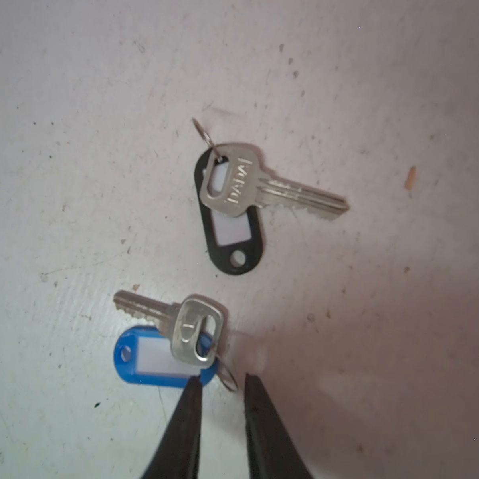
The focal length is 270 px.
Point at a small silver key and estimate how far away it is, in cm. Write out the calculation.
Pixel: (177, 320)
Endpoints: (114, 303), (219, 337)
Apparent size = √((219 - 114)² + (337 - 303)²) = 110 px
True size ≈ 5.0 cm
Depth = focal length · true size / apparent size = 270 · 5.0 / 110 = 12.3 cm
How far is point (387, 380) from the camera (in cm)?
9.2
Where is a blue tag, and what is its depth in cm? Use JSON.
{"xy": [145, 363], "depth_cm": 11.8}
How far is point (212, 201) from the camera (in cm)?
10.6
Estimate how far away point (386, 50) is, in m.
0.091
